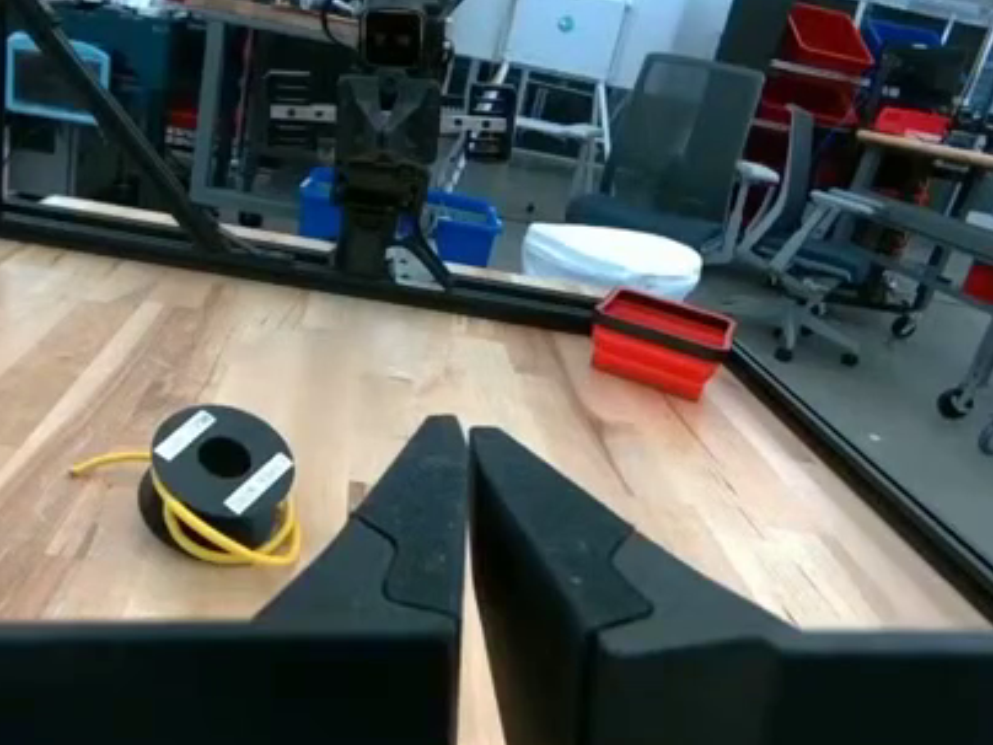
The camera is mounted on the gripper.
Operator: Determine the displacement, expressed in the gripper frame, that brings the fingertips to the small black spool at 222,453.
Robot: Left: 0.093 meters; down: 0.141 meters; forward: 0.243 meters
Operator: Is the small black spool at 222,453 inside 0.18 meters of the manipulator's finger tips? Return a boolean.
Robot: False
